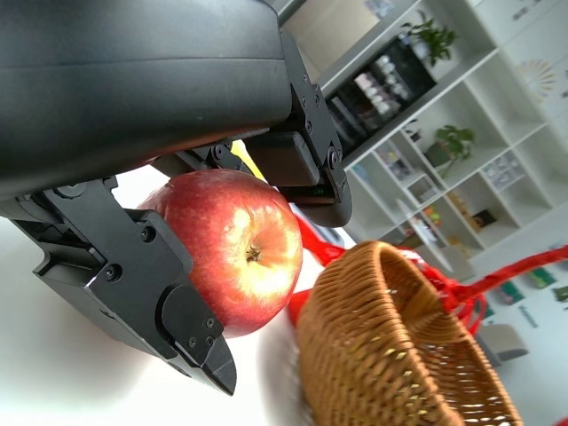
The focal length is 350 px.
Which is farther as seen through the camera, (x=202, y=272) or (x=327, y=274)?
(x=327, y=274)

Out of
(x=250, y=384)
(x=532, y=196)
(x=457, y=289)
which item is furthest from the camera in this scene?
(x=532, y=196)

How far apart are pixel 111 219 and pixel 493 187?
3995 millimetres

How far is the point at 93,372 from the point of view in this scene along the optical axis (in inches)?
5.25

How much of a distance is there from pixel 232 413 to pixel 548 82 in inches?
150.39

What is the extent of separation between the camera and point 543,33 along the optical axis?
286.7 centimetres

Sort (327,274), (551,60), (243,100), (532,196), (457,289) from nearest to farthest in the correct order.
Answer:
(243,100) < (327,274) < (457,289) < (551,60) < (532,196)

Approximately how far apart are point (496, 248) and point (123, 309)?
4.077 metres

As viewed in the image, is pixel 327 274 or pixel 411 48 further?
pixel 411 48

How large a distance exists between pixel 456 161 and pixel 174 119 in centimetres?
386.3

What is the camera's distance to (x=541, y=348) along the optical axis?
2.579 metres

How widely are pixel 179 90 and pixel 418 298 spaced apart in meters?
0.279

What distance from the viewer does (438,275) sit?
0.290 metres

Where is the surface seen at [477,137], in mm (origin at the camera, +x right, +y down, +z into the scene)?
(1848, -743, 3413)

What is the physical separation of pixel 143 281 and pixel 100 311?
12 millimetres

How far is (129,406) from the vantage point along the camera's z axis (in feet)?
0.444

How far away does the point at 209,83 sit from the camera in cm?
7.1

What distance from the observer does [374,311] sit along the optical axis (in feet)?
0.586

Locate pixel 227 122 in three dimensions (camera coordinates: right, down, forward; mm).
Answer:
(-14, -20, 78)

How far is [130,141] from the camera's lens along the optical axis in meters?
0.061

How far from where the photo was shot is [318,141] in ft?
0.449

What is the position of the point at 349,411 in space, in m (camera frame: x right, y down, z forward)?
(0.030, 0.099, 0.175)

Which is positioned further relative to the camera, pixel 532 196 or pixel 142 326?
pixel 532 196
